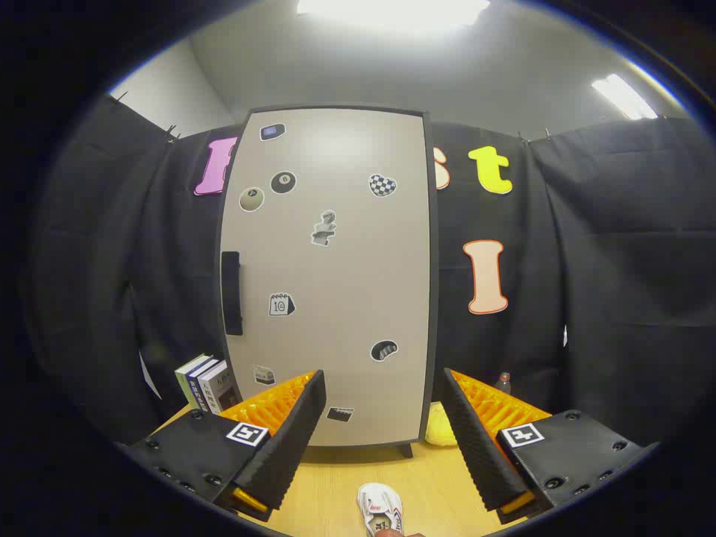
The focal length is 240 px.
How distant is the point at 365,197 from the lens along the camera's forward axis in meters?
0.40

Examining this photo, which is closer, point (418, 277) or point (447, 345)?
point (418, 277)

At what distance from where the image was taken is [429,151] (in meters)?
0.41

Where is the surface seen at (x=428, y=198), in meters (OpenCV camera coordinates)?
(0.121, -0.143, 0.404)

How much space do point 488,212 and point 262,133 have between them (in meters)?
0.90

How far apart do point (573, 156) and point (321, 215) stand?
3.617 feet

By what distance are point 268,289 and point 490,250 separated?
83.1cm

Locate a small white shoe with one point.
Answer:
(380, 509)

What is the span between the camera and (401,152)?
15.89 inches

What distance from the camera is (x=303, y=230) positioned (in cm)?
39.2

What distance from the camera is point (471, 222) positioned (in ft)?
2.96

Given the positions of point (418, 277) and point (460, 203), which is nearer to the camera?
point (418, 277)

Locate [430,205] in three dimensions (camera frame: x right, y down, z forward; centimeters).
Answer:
(12.5, -12.9, 40.4)

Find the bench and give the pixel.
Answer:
(325,492)

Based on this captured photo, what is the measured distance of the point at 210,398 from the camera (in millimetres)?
451

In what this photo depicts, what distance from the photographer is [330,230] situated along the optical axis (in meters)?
0.39

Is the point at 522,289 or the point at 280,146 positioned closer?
the point at 280,146

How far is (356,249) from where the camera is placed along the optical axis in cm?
39.6

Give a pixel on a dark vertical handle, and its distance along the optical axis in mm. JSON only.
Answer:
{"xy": [230, 292], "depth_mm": 370}

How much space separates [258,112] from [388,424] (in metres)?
0.79
